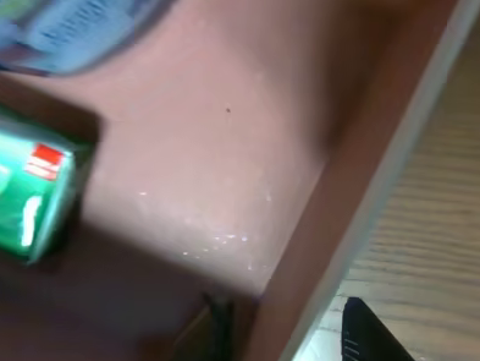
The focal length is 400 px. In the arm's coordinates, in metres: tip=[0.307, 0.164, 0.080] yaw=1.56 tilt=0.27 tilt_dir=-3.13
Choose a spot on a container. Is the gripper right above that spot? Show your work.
Container: at (264, 102)
Spot straight below the gripper: (289, 228)
Offset right in the image: about -0.011 m
Offset up in the image: about 0.058 m
Image right, in the arm's axes = (cos(yaw), sin(yaw)) = (cos(1.56), sin(1.56)) = (0.011, 1.000)
Image up, in the arm's axes = (-sin(yaw), cos(yaw)) = (-1.000, 0.011)
Move = offset right * image right + offset up * image up = -0.011 * (0.011, 1.000) + 0.058 * (-1.000, 0.011) = (-0.058, -0.010) m
Target = tip + move = (0.307, 0.164) + (-0.058, -0.010) = (0.249, 0.154) m
Length of the move = sqrt((-0.058)^2 + (-0.010)^2) = 0.059 m
Lined up (within 0.02 m)? 0.059 >= 0.02, so no
